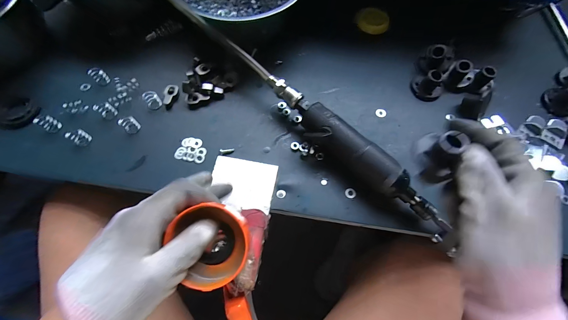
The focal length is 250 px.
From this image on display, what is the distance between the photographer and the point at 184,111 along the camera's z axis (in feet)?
1.077

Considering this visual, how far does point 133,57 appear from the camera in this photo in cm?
37.6

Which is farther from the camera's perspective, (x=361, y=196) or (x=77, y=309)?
(x=361, y=196)

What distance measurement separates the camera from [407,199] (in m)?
0.271

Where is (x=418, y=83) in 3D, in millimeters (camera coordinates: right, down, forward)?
(192, -109, 351)

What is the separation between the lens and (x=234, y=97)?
0.336m

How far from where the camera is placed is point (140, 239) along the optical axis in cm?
16.7

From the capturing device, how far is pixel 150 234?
0.562 feet

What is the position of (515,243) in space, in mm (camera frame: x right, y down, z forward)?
(148, 53, 157)

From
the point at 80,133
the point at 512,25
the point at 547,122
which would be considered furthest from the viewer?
the point at 512,25

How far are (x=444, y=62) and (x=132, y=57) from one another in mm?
463

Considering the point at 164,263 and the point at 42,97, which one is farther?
the point at 42,97

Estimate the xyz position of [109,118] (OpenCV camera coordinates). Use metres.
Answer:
(-0.227, -0.054, 0.320)

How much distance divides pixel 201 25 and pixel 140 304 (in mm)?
285

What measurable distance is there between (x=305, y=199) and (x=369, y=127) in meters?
0.132

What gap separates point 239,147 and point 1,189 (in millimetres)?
757

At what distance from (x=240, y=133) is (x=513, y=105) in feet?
1.286

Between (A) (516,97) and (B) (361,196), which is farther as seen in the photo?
(A) (516,97)

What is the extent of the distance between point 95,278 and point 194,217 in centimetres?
7.2

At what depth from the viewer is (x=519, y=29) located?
40.1 cm

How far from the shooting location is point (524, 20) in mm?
404

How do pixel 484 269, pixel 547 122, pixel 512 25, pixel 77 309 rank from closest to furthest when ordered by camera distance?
pixel 77 309 → pixel 484 269 → pixel 547 122 → pixel 512 25

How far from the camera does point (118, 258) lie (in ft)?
0.523
